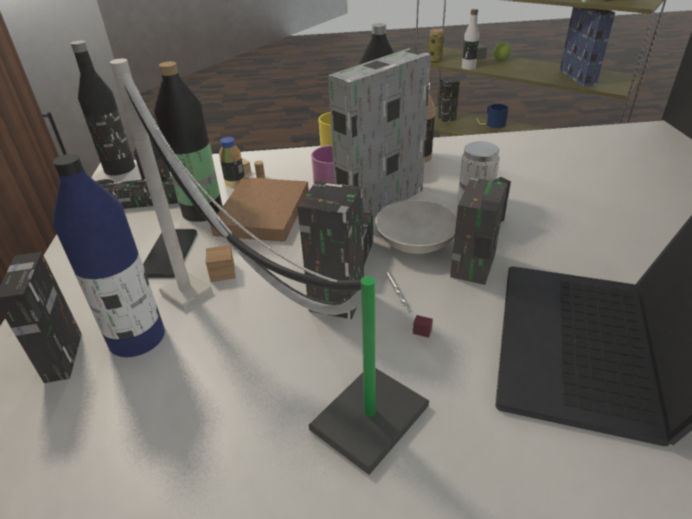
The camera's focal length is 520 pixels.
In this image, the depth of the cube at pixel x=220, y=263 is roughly 91.6 cm.
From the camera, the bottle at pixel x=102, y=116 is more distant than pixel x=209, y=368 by 41.4 cm.
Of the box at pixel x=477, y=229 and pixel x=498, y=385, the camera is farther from the box at pixel x=477, y=229.
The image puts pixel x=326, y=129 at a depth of 121.9 cm.
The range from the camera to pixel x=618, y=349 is 75.8 cm.
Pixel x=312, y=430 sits 67.6 cm from the camera.
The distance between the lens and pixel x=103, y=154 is 124.3 cm.
